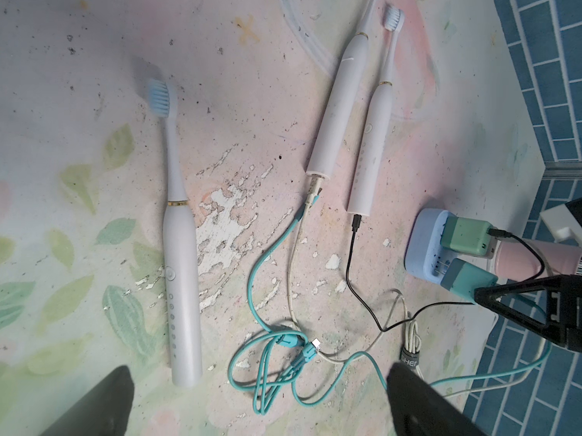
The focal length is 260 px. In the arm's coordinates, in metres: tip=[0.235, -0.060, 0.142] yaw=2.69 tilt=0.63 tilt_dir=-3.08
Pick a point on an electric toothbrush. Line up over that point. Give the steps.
Electric toothbrush: at (334, 106)
Going straight down, the gripper lands at: (176, 272)
Gap right in the image ≈ 0.159 m
Gap up in the image ≈ 0.125 m
Image right, in the arm's axes = (cos(yaw), sin(yaw)) = (cos(2.69), sin(2.69)) = (-0.900, 0.436)
Image up, in the arm's axes = (-sin(yaw), cos(yaw)) = (-0.436, -0.900)
Move = gap right * image right + gap up * image up = 0.159 * (-0.900, 0.436) + 0.125 * (-0.436, -0.900) = (-0.198, -0.043) m
Target = tip + move = (0.235, -0.060) + (-0.198, -0.043) = (0.037, -0.103) m
Length of the move = sqrt((-0.198)^2 + (-0.043)^2) = 0.203 m
Lined up to begin with (within 0.02 m)? 0.203 >= 0.02, so no
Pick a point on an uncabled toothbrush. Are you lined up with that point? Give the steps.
Uncabled toothbrush: at (181, 293)
Going straight down, the gripper lands at: (176, 272)
Gap right in the image ≈ 0.002 m
Gap up in the image ≈ -0.016 m
Image right, in the arm's axes = (cos(yaw), sin(yaw)) = (cos(2.69), sin(2.69)) = (-0.900, 0.436)
Image up, in the arm's axes = (-sin(yaw), cos(yaw)) = (-0.436, -0.900)
Move = gap right * image right + gap up * image up = 0.002 * (-0.900, 0.436) + (-0.016) * (-0.436, -0.900) = (0.005, 0.015) m
Target = tip + move = (0.235, -0.060) + (0.005, 0.015) = (0.240, -0.045) m
Length of the move = sqrt(0.005^2 + 0.015^2) = 0.016 m
Lined up (within 0.02 m)? 0.016 < 0.02, so yes
